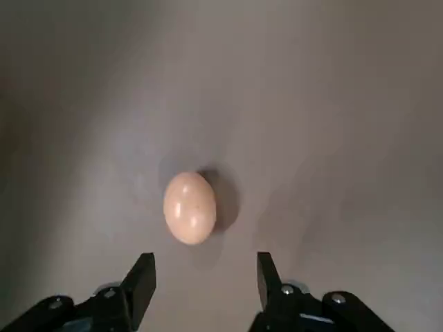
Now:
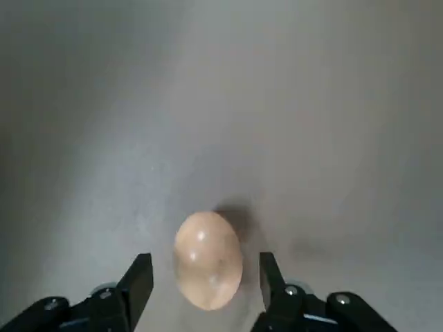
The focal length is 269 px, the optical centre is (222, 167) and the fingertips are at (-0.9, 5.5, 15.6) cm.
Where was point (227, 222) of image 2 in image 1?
[206, 181]
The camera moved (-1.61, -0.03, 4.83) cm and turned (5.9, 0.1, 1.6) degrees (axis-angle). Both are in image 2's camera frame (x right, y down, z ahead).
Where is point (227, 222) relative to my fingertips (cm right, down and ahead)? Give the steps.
In image 1: (206, 181)
Lens distortion: small
Without the rotation = (206, 181) rotated by (-5.9, -0.1, -1.6) degrees = (206, 209)
Parallax in x = 206 − 227 = -21 px
Pixels from centre = 206 − 222 = -16 px
Depth = (focal length × move right − pixels from centre × move ahead) ÷ parallax = (269 × (-1.61) − (-16) × 4.83) ÷ (-21) = (-433.09 − (-77.28)) ÷ (-21) = -355.81 ÷ (-21) = 16.9 cm
Right of the camera = (x − centre x) × depth ÷ focal length = (227 − 222) × 16.9 ÷ 269 = 0.3 cm
Down from the camera = (y − centre y) × depth ÷ focal length = (222 − 167) × 16.9 ÷ 269 = 3.5 cm
Offset = (right, down, depth) − fingertips = (0.3, 3.5, 16.9) − (-0.9, 5.5, 15.6) = (1.2, -2.0, 1.3) cm
Would closing now pinch that exact spot? no
